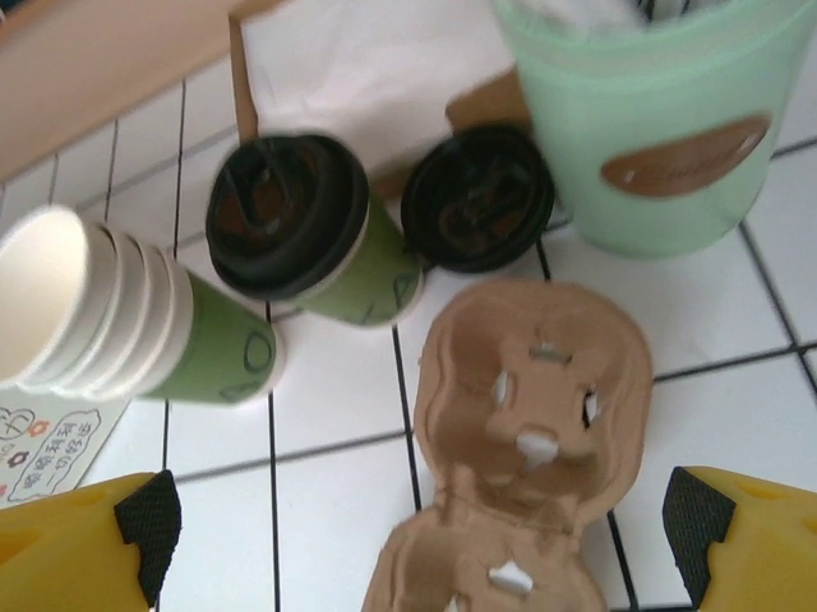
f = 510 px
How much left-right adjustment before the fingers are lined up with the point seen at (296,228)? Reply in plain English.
Roughly 2.0 inches to the left for the point seen at (296,228).
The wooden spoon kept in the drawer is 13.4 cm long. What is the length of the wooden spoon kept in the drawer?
The wooden spoon is 13.4 cm long.
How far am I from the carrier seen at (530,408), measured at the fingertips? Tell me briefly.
7.0 inches, roughly.
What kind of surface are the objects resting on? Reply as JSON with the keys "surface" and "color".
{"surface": "tiles", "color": "white"}
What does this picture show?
A gripper's yellow and black fingers are above a tiled surface holding green paper cups, black lids, a brown molded-pulp cup carrier and a mint-green container.
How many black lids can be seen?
Two black lids
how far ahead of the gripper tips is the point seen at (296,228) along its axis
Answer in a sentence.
It's 5.7 inches.
